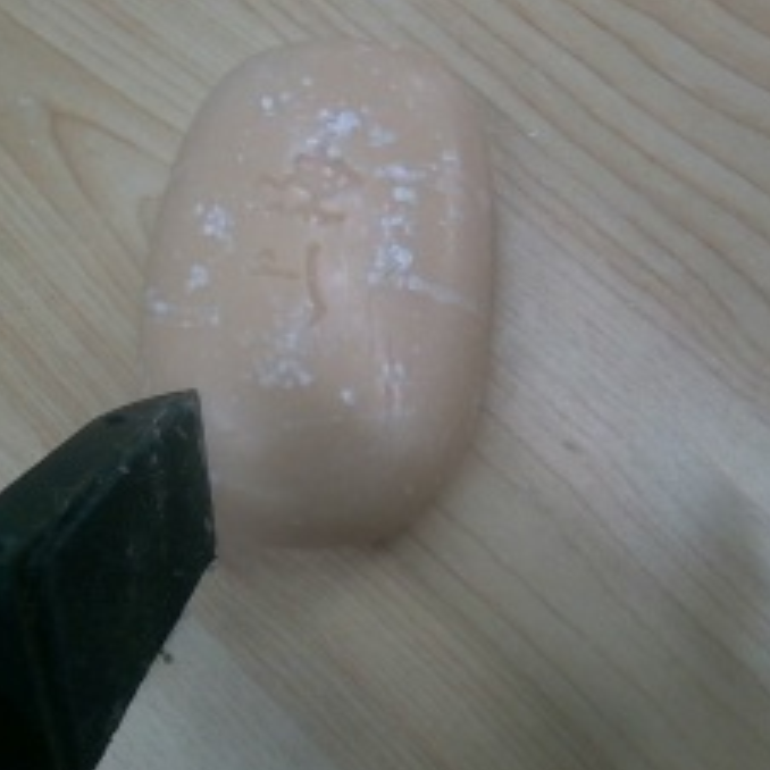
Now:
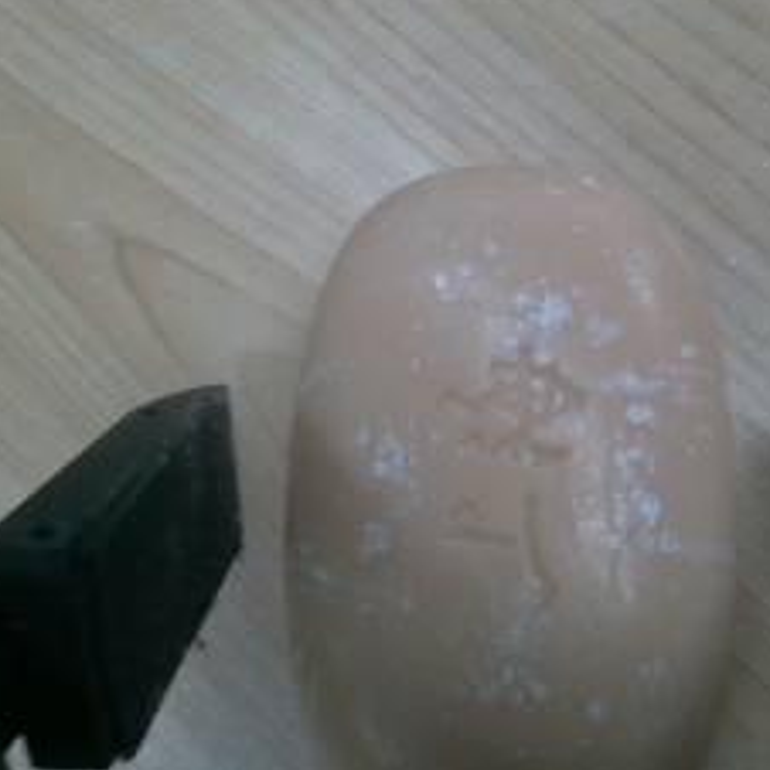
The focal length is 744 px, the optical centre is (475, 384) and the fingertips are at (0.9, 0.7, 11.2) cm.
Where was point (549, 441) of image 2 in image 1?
[331, 209]
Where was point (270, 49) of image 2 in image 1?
out of view
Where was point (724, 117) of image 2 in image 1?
[537, 29]
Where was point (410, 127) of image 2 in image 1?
[290, 34]
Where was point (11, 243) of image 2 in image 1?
out of view
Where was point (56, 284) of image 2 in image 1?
[1, 145]
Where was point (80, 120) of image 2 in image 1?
[32, 26]
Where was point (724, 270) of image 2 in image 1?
[524, 139]
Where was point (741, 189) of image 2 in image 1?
[544, 81]
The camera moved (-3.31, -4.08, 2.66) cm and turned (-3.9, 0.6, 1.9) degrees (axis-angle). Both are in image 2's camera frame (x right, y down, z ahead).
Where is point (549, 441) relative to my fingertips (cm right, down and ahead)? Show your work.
Same point in image 1: (331, 209)
Lens distortion: small
With the camera's turn undone = (331, 209) rotated by (3.9, -0.6, -1.9) degrees = (313, 159)
Shift in y = 159 − 441 = -282 px
Pixels from centre = 159 − 384 = -225 px
Depth = (focal length × move down − pixels from centre × move ahead) ÷ shift = (744 × (-4.08) − (-225) × 2.66) ÷ (-282) = (-3035.52 − (-598.5)) ÷ (-282) = -2437.02 ÷ (-282) = 8.6 cm
Right of the camera = (x − centre x) × depth ÷ focal length = (549 − 475) × 8.6 ÷ 744 = 0.9 cm
Down from the camera = (y − centre y) × depth ÷ focal length = (441 − 384) × 8.6 ÷ 744 = 0.7 cm
From the fingertips = (right, down, depth) − fingertips = (0.9, 0.7, 8.6) − (0.9, 0.7, 11.2) = (0.0, 0.0, -2.6) cm
Between the fingers? yes
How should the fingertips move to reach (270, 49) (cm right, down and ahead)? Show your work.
Same point in image 1: out of view, so can't triangulate
Estimated depth ≈ 13.1 cm
Right of the camera = (x − centre x) × depth ÷ focal length = (270 − 475) × 13.1 ÷ 744 = -3.6 cm
Down from the camera = (y − centre y) × depth ÷ focal length = (49 − 384) × 13.1 ÷ 744 = -5.9 cm
From the fingertips = (right, down, depth) − fingertips = (-3.6, -5.9, 13.1) − (0.9, 0.7, 11.2) = (-4.5, -6.6, 1.9) cm
Between the fingers? no
